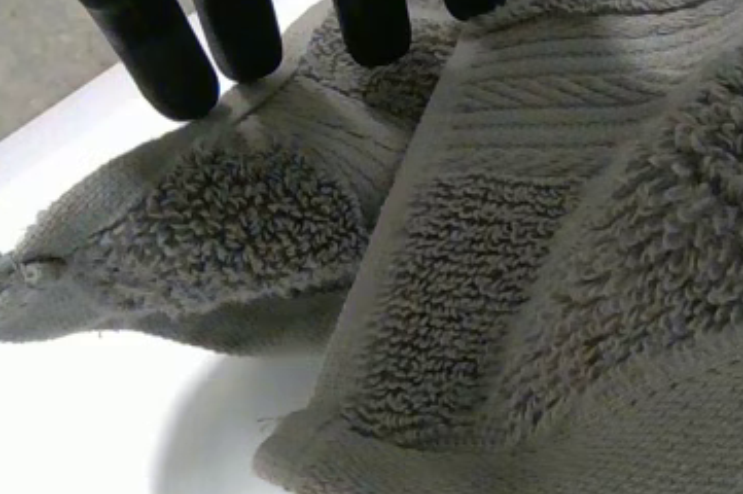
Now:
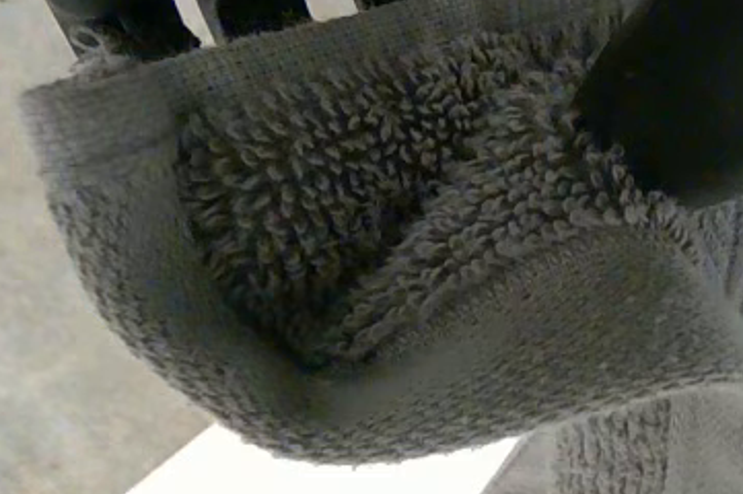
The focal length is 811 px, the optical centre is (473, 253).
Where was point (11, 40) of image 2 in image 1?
out of view
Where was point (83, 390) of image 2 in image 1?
out of view
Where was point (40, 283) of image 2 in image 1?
out of view
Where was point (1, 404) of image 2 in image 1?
out of view
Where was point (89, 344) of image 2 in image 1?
out of view
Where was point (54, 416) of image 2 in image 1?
out of view
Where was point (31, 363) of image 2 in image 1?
out of view
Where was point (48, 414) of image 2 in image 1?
out of view
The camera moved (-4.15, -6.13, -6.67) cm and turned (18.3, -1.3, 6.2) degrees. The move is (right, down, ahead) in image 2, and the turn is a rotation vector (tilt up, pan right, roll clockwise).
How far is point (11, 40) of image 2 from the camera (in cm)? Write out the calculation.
Same point in image 1: out of view, so can't triangulate
Estimated depth ≈ 62.8 cm
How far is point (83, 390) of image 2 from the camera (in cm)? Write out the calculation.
Same point in image 1: out of view, so can't triangulate
Estimated depth ≈ 66.9 cm
